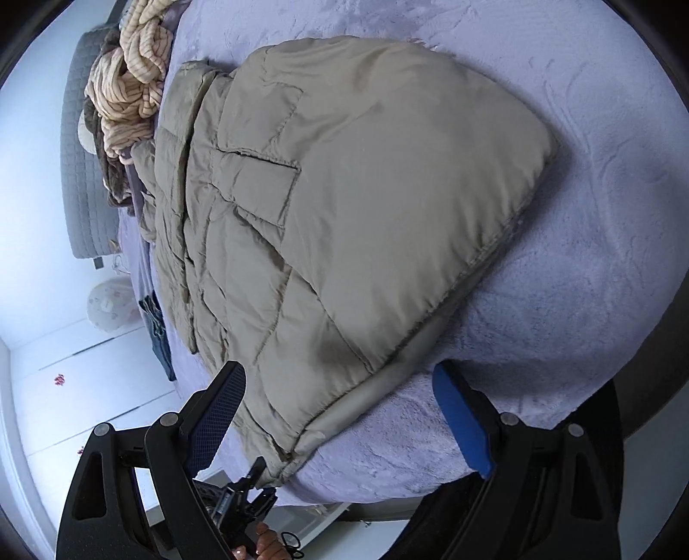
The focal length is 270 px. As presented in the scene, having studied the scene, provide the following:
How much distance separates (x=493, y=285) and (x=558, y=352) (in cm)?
4.1

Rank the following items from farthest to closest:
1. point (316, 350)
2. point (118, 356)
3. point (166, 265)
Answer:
point (118, 356) > point (166, 265) > point (316, 350)

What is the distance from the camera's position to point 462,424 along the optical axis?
0.256 feet

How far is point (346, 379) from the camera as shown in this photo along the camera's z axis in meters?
0.133

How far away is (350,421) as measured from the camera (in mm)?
146

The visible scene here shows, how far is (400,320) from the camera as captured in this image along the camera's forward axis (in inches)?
4.08

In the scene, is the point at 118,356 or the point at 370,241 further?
the point at 118,356

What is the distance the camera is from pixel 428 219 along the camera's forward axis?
0.087m

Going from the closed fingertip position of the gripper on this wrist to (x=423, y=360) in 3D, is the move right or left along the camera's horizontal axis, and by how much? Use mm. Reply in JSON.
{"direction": "right", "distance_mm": 40}

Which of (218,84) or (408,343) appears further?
(218,84)

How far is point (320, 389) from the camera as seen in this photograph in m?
0.148

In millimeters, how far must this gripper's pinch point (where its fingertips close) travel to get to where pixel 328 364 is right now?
14

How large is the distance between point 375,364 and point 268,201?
0.382 feet

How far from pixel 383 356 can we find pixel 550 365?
0.250 ft

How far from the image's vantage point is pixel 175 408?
1655 millimetres

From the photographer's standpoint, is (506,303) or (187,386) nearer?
(506,303)

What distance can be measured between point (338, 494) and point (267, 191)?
0.303 m

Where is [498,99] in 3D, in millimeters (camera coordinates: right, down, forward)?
(53, -65, 57)

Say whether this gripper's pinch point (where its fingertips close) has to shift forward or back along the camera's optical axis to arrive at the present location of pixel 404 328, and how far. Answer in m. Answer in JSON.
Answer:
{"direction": "back", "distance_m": 0.026}

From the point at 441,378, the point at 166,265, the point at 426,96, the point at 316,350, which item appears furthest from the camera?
the point at 166,265

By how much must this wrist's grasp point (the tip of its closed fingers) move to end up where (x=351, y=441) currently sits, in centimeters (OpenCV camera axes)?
(0.8, 7.1, 4.0)

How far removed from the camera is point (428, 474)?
0.456 ft

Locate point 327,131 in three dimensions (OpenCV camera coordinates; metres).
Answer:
(-0.005, -0.080, 0.113)

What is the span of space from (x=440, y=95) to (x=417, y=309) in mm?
82

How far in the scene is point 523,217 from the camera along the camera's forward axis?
0.245 ft

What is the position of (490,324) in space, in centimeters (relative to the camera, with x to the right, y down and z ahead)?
(6.2, 1.3, 9.5)

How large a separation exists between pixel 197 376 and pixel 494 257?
767 mm
